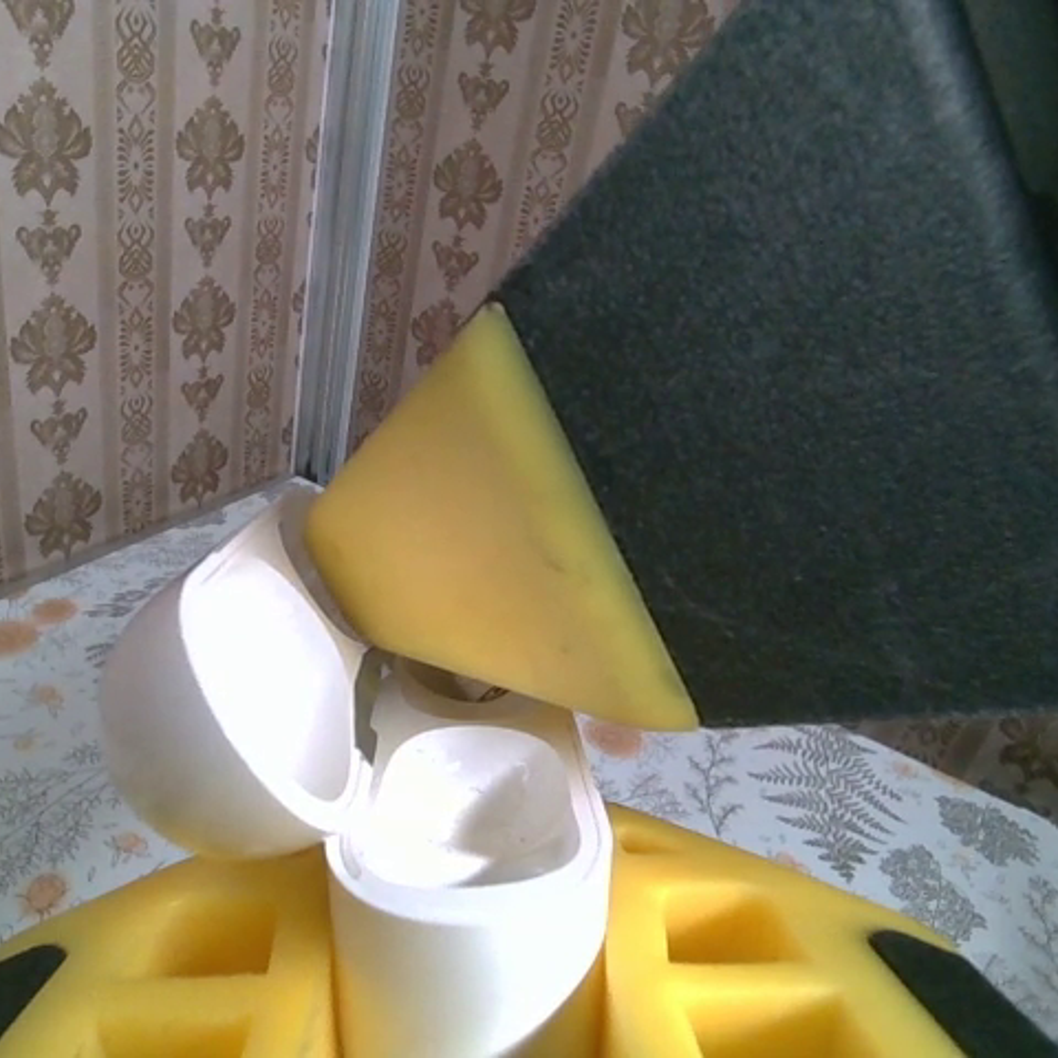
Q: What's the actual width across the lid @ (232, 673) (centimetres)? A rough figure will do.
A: 2 centimetres
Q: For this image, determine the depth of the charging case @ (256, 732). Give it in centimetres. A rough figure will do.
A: 6 centimetres
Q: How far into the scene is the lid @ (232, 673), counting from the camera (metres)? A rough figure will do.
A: 0.06 metres
